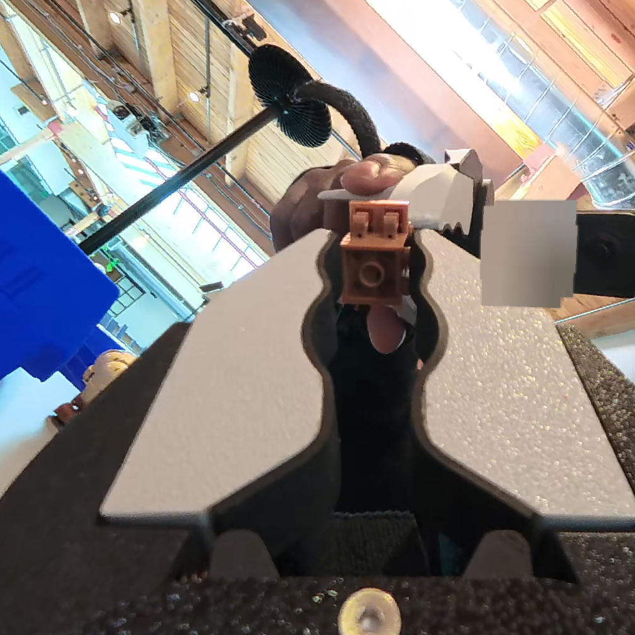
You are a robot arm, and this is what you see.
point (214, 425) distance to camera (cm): 7.7
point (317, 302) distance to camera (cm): 9.9
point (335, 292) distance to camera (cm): 12.4
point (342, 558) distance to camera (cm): 27.4
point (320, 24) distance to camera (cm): 246.0
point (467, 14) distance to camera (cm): 189.8
